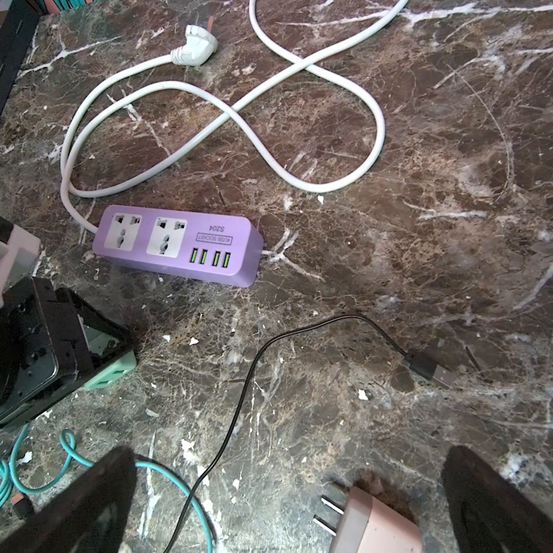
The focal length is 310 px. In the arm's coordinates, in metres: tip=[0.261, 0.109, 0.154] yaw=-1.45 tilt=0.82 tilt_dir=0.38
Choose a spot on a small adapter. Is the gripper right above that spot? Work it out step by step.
Small adapter: pixel (372, 531)
Spot straight below the gripper: (339, 424)
Offset right in the image ≈ 0.020 m
Offset up in the image ≈ -0.052 m
Image right, in the arm's axes = (cos(yaw), sin(yaw)) = (cos(-1.45), sin(-1.45)) = (0.121, -0.993)
Image up, in the arm's axes = (-sin(yaw), cos(yaw)) = (0.993, 0.121)
Move = offset right · image right + offset up · image up = 0.020 · (0.121, -0.993) + (-0.052) · (0.993, 0.121) = (-0.049, -0.026) m
Target = tip + move = (0.261, 0.109) + (-0.049, -0.026) = (0.212, 0.083) m
Distance to move = √((-0.049)² + (-0.026)²) = 0.055 m
Lined up (within 0.02 m)? 0.055 ≥ 0.02, so no
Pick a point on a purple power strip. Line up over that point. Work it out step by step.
Purple power strip: pixel (203, 246)
Spot straight below the gripper: (339, 424)
Offset right in the image ≈ -0.104 m
Offset up in the image ≈ 0.129 m
Image right, in the arm's axes = (cos(yaw), sin(yaw)) = (cos(-1.45), sin(-1.45)) = (0.121, -0.993)
Image up, in the arm's axes = (-sin(yaw), cos(yaw)) = (0.993, 0.121)
Move = offset right · image right + offset up · image up = -0.104 · (0.121, -0.993) + 0.129 · (0.993, 0.121) = (0.116, 0.119) m
Target = tip + move = (0.261, 0.109) + (0.116, 0.119) = (0.377, 0.228) m
Distance to move = √(0.116² + 0.119²) = 0.166 m
Lined up already (within 0.02 m)? 0.166 ≥ 0.02, so no
